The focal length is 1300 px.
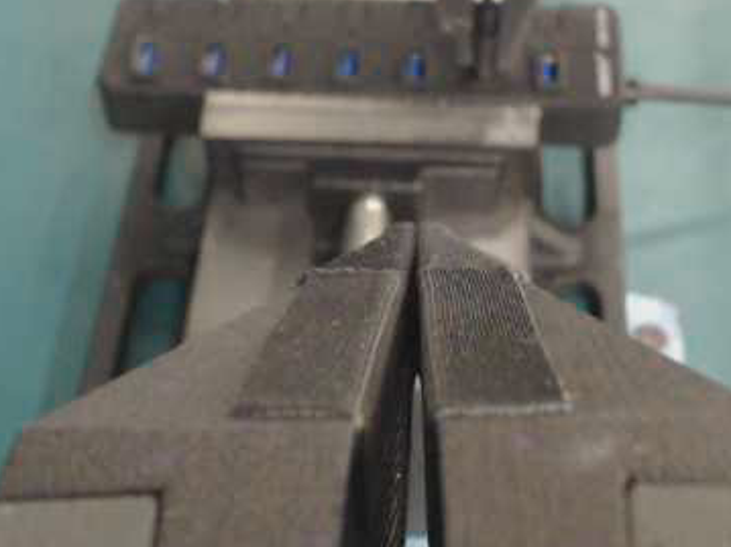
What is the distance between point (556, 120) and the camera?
1.096 ft

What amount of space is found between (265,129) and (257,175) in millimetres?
16

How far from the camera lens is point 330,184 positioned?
1.066 feet

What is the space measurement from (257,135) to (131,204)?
51 millimetres

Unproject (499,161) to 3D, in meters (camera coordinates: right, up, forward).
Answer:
(0.034, 0.028, 0.327)

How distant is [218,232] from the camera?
341 mm

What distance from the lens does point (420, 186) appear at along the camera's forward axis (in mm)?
326

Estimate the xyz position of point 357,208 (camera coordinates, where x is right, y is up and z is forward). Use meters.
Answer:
(-0.002, 0.016, 0.325)

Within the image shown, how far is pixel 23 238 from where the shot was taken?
358 millimetres

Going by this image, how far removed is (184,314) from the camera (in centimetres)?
34.1

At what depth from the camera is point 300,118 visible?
32.4 cm

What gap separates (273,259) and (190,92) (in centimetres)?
4.7

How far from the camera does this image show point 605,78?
13.20 inches

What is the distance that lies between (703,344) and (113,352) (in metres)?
0.15

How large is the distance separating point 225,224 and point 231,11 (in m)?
0.06

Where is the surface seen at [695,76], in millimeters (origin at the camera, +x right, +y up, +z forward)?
(101, 61, 390)

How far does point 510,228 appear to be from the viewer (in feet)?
1.11
